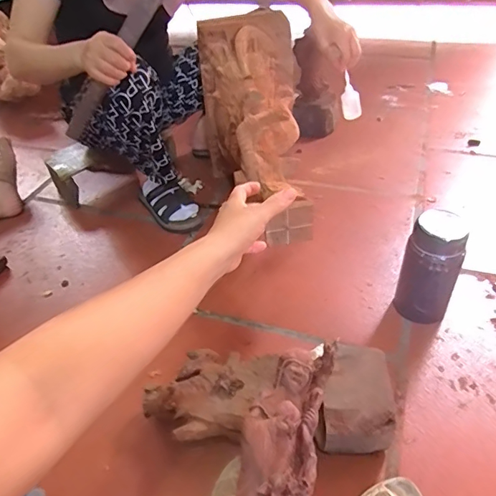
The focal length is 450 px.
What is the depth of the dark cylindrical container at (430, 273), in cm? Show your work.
Edges: (447, 211), (413, 322)
Physical size ≈ 20.9 cm
Apparent size = √((447 − 413)² + (322 − 211)²) = 116 px
Distance from the camera = focal length × physical size ÷ apparent size = 450 × 20.9 ÷ 116 = 81.1 cm
